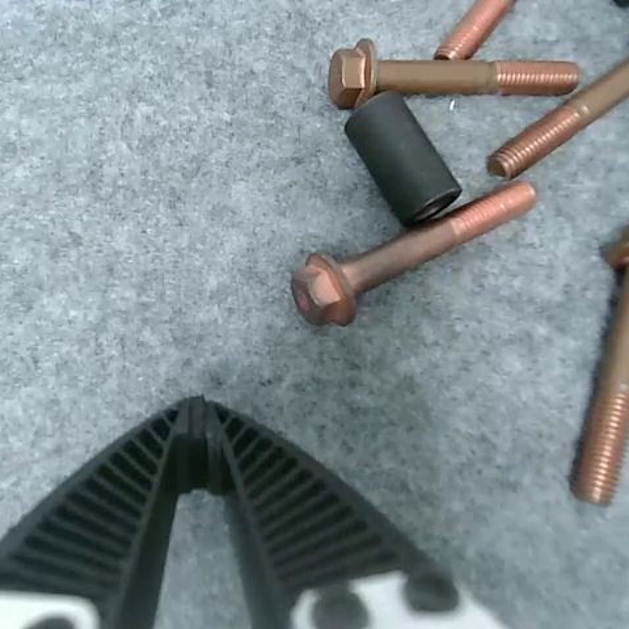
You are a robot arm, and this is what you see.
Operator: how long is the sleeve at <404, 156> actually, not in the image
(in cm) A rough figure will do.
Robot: 4 centimetres
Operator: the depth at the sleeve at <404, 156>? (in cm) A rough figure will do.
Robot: 16 centimetres
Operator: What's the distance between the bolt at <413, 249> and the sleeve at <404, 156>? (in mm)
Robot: 25 millimetres
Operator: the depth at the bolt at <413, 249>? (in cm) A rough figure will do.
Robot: 16 centimetres
